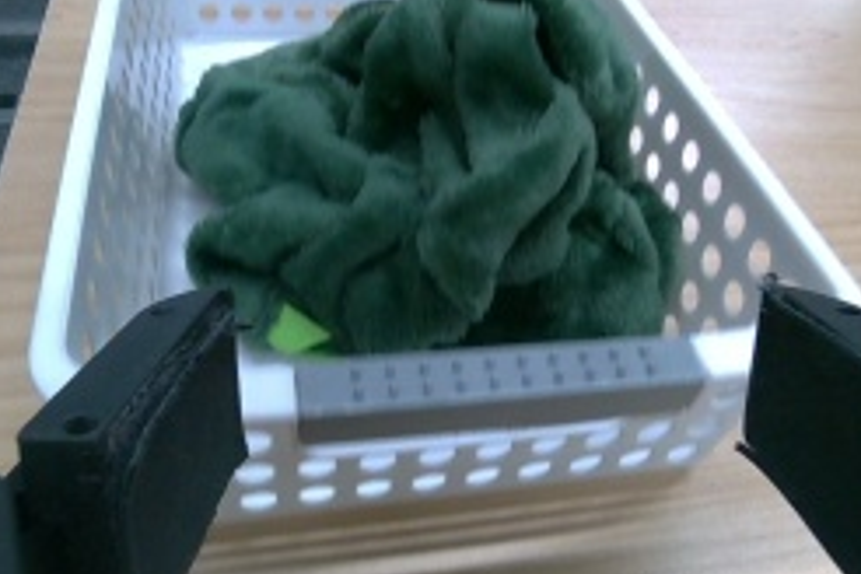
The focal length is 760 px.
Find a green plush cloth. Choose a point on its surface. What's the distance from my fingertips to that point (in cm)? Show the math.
Where the fingertips would meet: pixel (481, 341), depth ≈ 11.4 cm
Green plush cloth: pixel (439, 218), depth ≈ 19.1 cm
Ahead = object depth − fingertip depth = 19.1 − 11.4 = 7.7 cm
Right of the fingertips ≈ -0.4 cm
Down from the fingertips ≈ -2.6 cm
Straight-line distance = √(ahead² + right² + down²) = √(7.7² + (-0.4)² + (-2.6)²) = 8.1 cm
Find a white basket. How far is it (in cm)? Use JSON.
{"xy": [376, 428], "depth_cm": 14.2}
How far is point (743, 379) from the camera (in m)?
0.156
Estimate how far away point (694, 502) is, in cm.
21.4
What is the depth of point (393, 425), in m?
0.142
